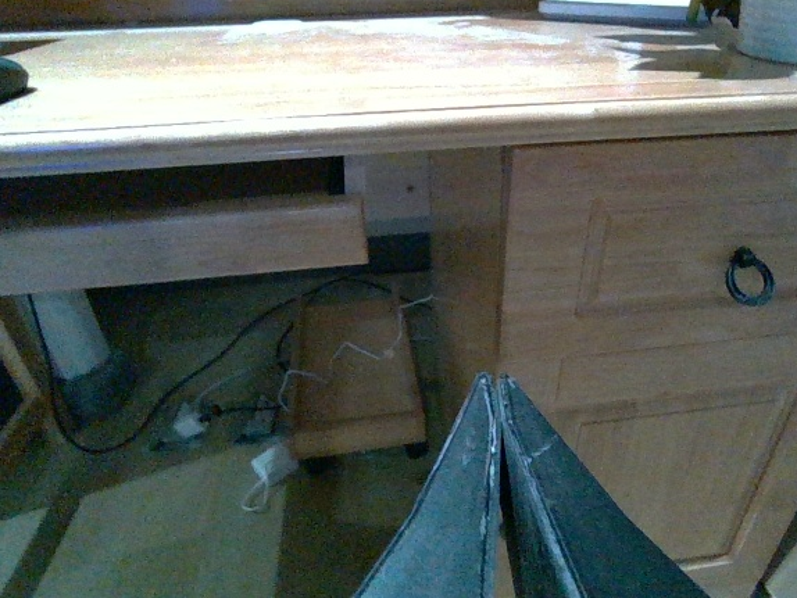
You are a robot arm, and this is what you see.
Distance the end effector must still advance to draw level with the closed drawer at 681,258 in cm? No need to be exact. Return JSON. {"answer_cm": 30}
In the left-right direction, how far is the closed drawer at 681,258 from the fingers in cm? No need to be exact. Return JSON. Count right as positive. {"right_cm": 18}
